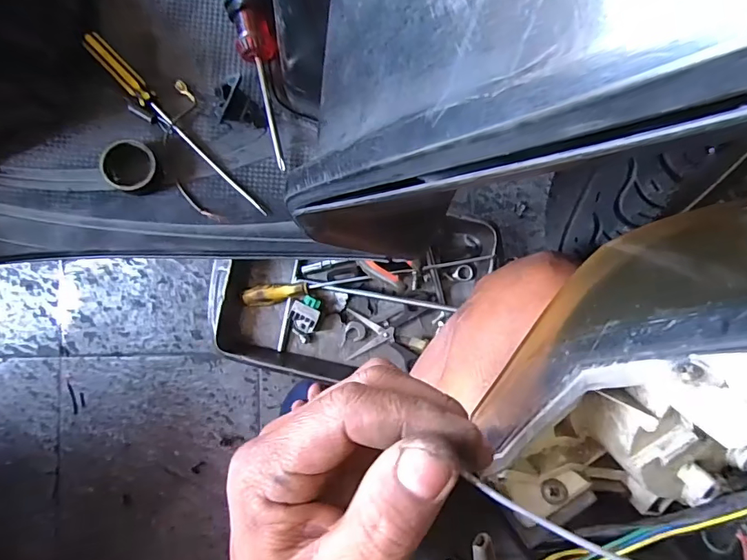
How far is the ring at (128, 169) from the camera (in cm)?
34.1
